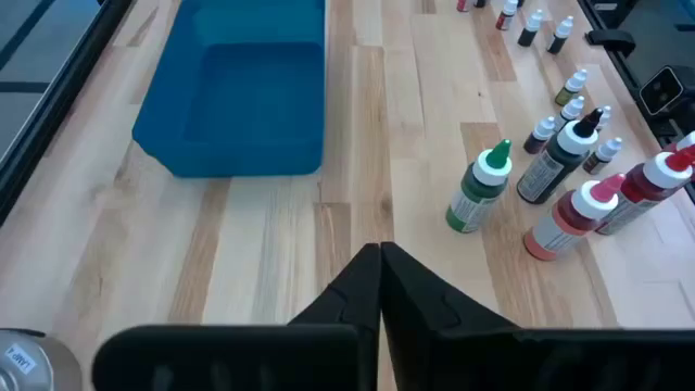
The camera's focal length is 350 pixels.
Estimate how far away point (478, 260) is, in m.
0.340
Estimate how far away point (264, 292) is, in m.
0.323
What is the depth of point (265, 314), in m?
0.314
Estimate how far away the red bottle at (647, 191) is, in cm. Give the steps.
True size ~ 3.5 cm
Endpoints: (632, 168), (656, 204)
Apparent size = sqrt((656 - 632)**2 + (204 - 168)**2) = 43 px
Depth = focal length * true size / apparent size = 350 * 3.5 / 43 = 28.5 cm
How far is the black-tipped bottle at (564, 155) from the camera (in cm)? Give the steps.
True size ~ 3.2 cm
Endpoints: (549, 141), (576, 167)
Apparent size = sqrt((576 - 549)**2 + (167 - 141)**2) = 37 px
Depth = focal length * true size / apparent size = 350 * 3.2 / 37 = 30.3 cm
